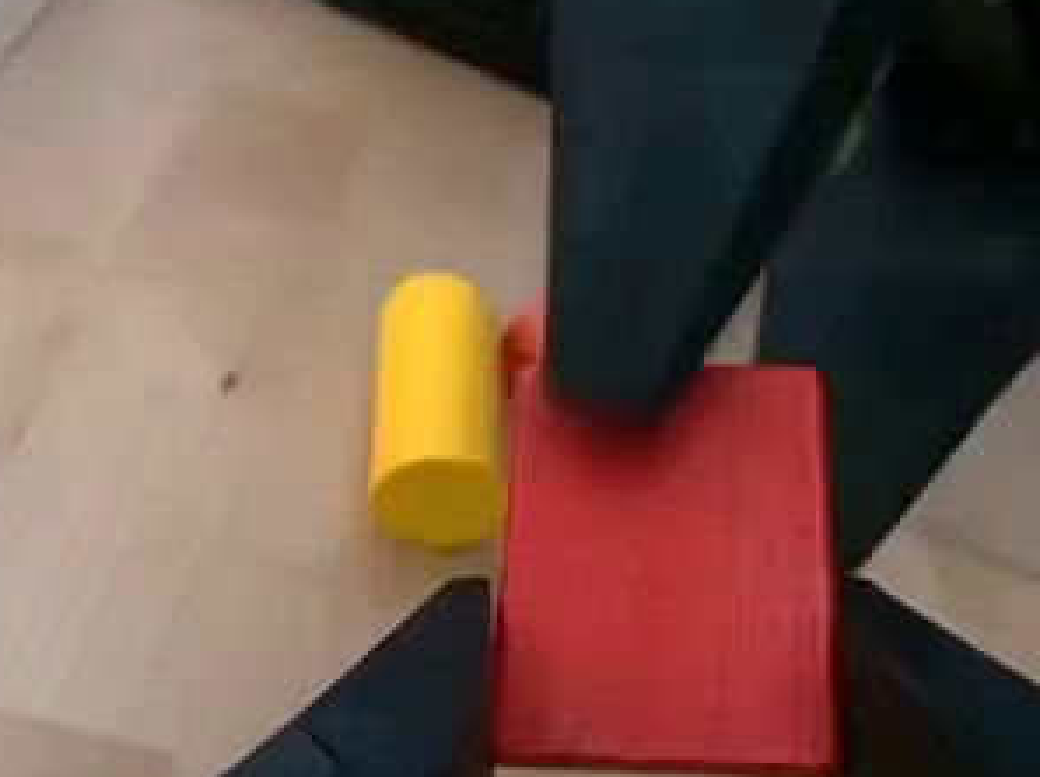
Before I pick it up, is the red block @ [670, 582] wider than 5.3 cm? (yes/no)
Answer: no
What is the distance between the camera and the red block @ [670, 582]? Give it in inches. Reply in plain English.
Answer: The red block @ [670, 582] is at a depth of 3.8 in.
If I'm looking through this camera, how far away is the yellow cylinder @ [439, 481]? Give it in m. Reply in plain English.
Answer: From where the picture was taken, the yellow cylinder @ [439, 481] is about 0.238 m away.
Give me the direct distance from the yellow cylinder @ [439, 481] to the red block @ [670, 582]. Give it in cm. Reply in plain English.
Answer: The Euclidean distance from the yellow cylinder @ [439, 481] to the red block @ [670, 582] measures 14.5 cm.
